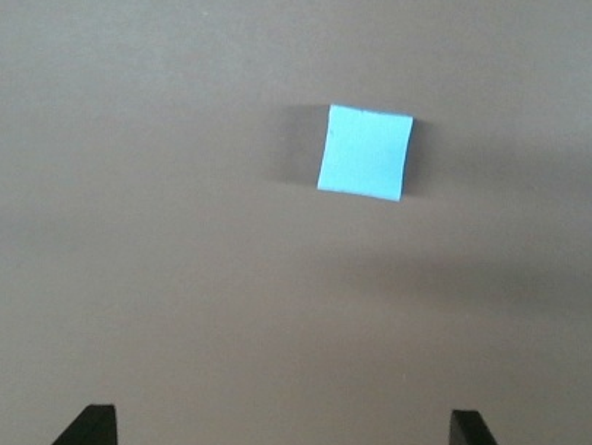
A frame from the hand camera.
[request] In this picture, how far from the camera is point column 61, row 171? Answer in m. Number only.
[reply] 0.482
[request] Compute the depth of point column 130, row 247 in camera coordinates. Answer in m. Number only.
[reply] 0.491
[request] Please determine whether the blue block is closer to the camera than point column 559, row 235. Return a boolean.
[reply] True
